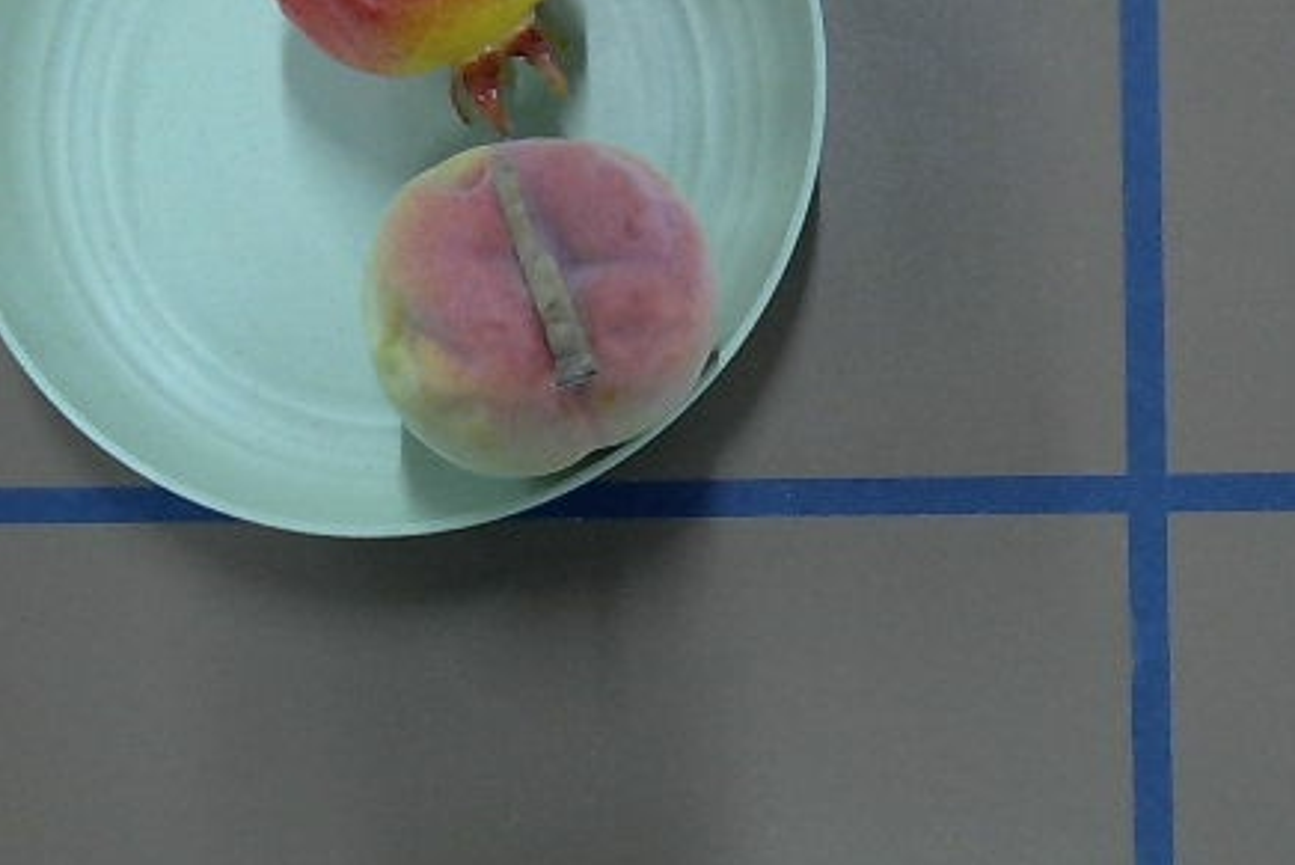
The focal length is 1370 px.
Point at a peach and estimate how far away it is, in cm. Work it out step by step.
Position in the image: (539, 283)
Opposite edges: (369, 307), (714, 307)
Span in the image = 714 - 369 = 345 px
Actual span ≈ 7.7 cm
Distance = focal length × actual span / span in the image = 1370 × 7.7 / 345 = 30.6 cm
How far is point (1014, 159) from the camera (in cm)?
36.2
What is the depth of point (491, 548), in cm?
37.2
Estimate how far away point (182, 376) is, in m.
0.367
